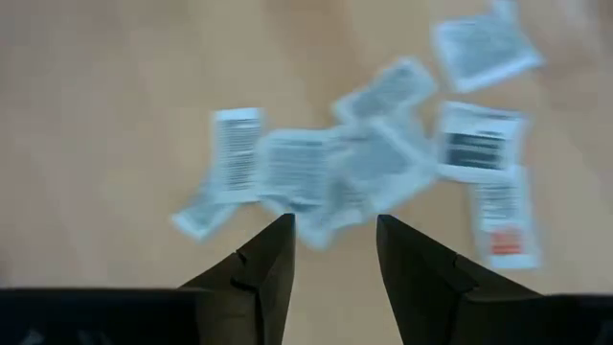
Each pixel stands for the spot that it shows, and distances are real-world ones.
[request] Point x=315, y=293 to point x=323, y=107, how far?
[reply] About 4.6 inches.
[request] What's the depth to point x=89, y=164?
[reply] About 8.2 inches.
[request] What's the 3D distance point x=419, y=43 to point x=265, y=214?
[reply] About 5.8 inches.
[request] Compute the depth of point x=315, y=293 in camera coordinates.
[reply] About 7.6 inches.
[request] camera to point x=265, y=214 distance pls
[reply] About 7.8 inches.
